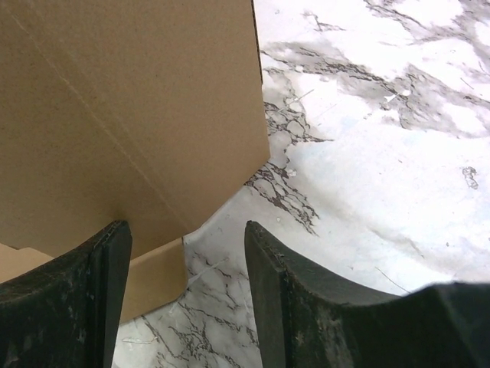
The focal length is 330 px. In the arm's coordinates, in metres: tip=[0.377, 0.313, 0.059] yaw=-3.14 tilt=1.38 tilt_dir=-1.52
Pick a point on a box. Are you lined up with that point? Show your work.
Box: at (68, 111)
Spot straight below the gripper: (208, 255)
Error right in the image ~ -0.011 m
Error up in the image ~ 0.007 m
Image right, in the arm's axes = (cos(yaw), sin(yaw)) = (cos(-3.14), sin(-3.14)) = (-1.000, -0.002)
Image up, in the arm's axes = (-sin(yaw), cos(yaw)) = (0.002, -1.000)
Move = error right * image right + error up * image up = -0.011 * (-1.000, -0.002) + 0.007 * (0.002, -1.000) = (0.011, -0.007) m
New position = tip + move = (0.377, 0.313) + (0.011, -0.007) = (0.388, 0.306) m
Distance to move = sqrt(0.011**2 + (-0.007)**2) = 0.013 m
Lined up (within 0.02 m)? 0.013 < 0.02, so yes
